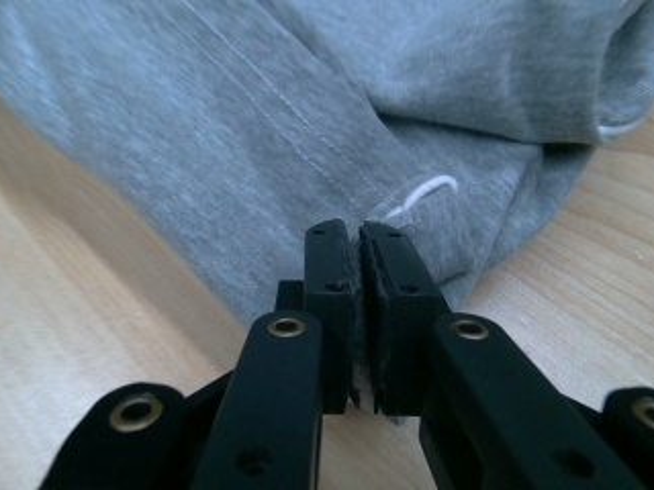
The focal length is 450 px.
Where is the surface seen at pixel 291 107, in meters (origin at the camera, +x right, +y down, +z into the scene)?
(-0.009, -0.036, 0.116)

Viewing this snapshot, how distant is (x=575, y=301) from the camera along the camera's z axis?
0.129 meters

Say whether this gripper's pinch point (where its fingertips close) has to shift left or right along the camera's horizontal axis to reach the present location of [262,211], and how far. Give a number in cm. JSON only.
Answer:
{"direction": "left", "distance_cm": 2.1}

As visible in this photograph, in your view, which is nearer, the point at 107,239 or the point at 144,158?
the point at 144,158

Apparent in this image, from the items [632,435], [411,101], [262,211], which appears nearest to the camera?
[632,435]

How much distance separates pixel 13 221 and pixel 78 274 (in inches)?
1.29

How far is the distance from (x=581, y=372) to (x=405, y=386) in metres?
0.068

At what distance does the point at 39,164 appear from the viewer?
0.500 ft

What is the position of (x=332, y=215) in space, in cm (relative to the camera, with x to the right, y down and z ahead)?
(0.1, -0.7, 10.4)

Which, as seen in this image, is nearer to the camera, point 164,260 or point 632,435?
point 632,435

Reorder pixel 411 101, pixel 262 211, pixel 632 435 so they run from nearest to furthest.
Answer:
pixel 632 435, pixel 262 211, pixel 411 101

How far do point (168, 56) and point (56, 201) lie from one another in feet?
0.205

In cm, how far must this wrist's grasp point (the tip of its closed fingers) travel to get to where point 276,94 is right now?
5.0

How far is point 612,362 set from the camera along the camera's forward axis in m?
0.120

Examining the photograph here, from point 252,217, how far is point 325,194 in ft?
0.060

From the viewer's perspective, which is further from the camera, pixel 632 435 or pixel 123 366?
pixel 123 366

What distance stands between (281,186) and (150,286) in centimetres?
5.5

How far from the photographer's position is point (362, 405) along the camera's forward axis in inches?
4.32

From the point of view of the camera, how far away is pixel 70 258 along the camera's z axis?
5.28 inches

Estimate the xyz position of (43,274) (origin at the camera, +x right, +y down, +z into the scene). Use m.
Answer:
(-0.086, 0.009, 0.131)

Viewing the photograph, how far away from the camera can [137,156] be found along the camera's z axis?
0.355 feet

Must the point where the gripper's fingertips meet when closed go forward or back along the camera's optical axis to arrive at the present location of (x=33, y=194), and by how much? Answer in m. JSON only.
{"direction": "forward", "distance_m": 0.033}

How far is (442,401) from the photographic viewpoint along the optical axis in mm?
72

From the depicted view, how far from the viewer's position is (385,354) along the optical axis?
0.078 metres

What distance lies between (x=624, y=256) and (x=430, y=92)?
77mm

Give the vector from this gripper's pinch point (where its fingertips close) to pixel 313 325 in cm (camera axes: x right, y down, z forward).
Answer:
(-0.8, 0.6, -4.3)

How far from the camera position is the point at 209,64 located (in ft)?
0.406
